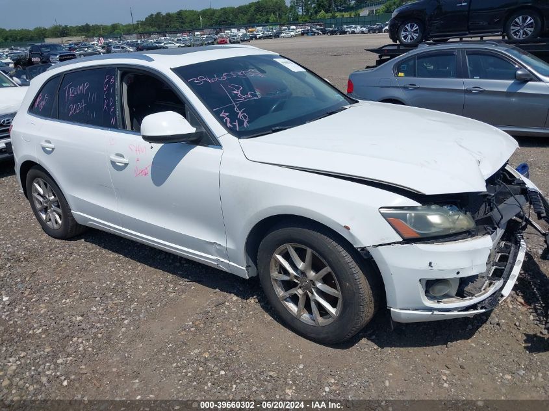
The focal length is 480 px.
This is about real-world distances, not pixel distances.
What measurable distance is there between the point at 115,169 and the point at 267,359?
194 centimetres

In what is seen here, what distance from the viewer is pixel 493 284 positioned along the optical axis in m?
2.82

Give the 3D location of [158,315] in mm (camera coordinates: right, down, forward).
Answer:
(-888, 844, 3648)

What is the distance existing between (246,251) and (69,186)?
210 centimetres

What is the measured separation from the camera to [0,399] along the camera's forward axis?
9.70 ft

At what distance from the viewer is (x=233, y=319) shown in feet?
11.5

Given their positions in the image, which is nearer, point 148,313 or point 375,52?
point 148,313

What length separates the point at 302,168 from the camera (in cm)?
288

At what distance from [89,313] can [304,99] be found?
7.97 feet

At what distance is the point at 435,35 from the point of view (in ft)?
34.8

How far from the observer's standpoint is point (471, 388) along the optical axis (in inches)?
106

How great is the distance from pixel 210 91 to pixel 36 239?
296cm

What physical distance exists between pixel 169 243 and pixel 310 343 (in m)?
1.36

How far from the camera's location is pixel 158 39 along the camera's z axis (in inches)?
2874

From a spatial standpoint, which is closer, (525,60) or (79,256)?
(79,256)

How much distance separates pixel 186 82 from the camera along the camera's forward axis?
11.5 ft

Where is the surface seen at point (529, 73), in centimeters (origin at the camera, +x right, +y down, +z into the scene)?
(364, -189, 683)

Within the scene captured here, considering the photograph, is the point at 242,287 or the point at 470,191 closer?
the point at 470,191

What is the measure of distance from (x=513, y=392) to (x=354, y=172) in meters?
1.51

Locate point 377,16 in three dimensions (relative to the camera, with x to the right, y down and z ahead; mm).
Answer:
(16014, -29494, 74500)

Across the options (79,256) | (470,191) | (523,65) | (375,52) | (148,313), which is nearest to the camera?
(470,191)

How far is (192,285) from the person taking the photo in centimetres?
401

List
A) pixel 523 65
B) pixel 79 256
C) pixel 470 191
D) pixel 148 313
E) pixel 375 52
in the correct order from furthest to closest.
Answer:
pixel 375 52, pixel 523 65, pixel 79 256, pixel 148 313, pixel 470 191
